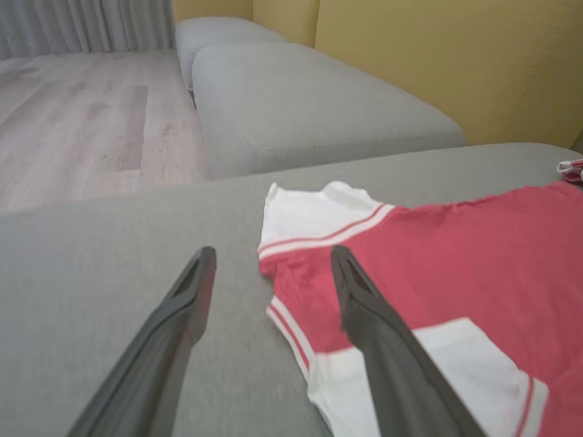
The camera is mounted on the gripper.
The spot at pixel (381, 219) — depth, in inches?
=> 12.0
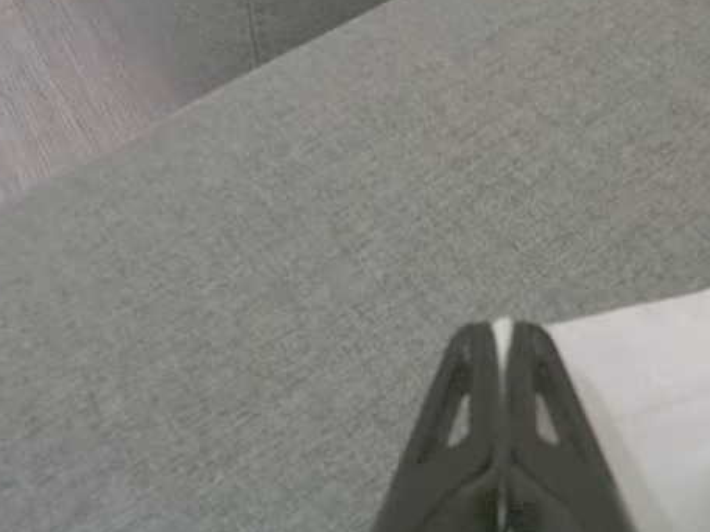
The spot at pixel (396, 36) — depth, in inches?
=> 8.2
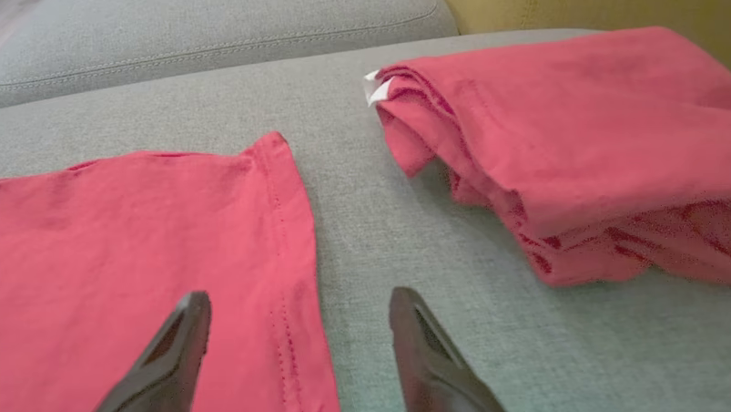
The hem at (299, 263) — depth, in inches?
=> 6.0
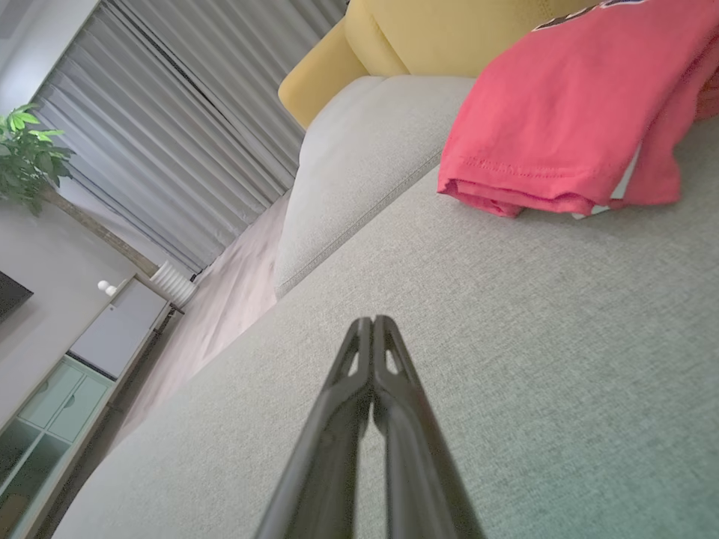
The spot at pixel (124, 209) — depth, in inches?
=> 147.2
